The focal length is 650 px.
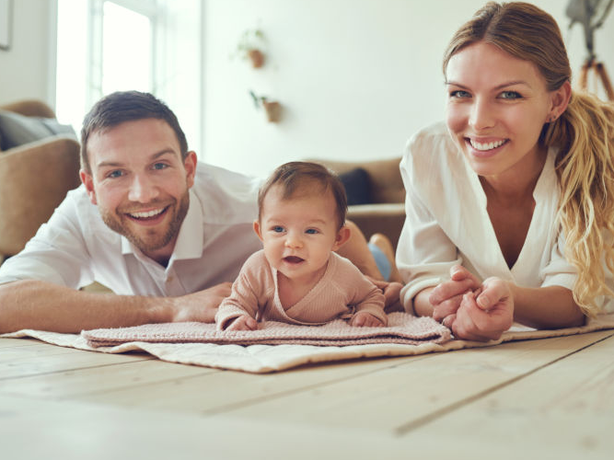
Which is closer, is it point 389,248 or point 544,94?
point 544,94

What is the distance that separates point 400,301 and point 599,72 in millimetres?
2576

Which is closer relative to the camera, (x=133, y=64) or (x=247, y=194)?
(x=247, y=194)

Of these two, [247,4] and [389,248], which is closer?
[389,248]

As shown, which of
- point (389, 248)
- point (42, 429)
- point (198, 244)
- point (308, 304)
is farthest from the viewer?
point (389, 248)

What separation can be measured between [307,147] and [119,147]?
3.58 metres

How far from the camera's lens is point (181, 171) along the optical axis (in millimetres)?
1680

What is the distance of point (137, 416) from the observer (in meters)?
0.70

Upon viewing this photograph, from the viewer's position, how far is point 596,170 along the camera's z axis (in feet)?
5.01

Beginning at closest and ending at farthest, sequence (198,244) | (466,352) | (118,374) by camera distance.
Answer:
(118,374)
(466,352)
(198,244)

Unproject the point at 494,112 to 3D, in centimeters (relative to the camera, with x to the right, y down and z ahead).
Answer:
(41, -26, 142)

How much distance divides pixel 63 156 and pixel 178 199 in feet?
4.66

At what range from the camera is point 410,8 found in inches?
182

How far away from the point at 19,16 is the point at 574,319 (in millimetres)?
3679

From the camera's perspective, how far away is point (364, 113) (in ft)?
15.9

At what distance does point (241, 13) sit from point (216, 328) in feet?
14.8

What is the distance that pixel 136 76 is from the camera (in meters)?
5.37

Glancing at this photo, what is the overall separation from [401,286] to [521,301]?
0.40 m

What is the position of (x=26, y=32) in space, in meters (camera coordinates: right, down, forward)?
(-1.71, -1.20, 3.97)

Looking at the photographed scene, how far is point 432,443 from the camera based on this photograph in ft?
1.88

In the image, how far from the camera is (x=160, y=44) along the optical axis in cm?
562

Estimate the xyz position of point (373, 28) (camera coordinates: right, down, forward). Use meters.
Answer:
(0.49, -1.49, 4.80)

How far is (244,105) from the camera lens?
537 cm
